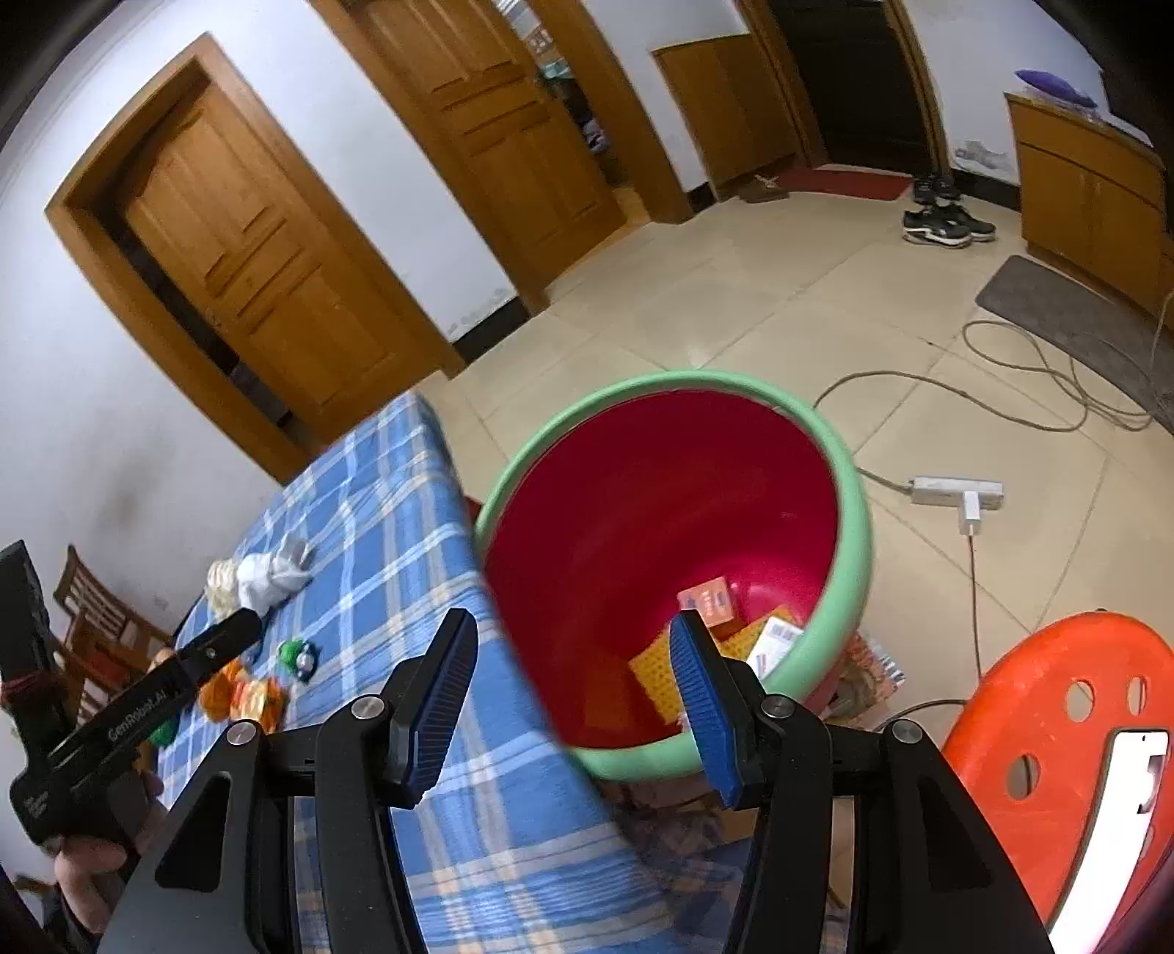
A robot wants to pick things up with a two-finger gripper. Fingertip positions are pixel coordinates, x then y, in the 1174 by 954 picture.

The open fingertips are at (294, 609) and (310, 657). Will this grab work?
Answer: No

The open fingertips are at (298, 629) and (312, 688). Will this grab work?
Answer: Yes

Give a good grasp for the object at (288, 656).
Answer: [[277, 663], [332, 652]]

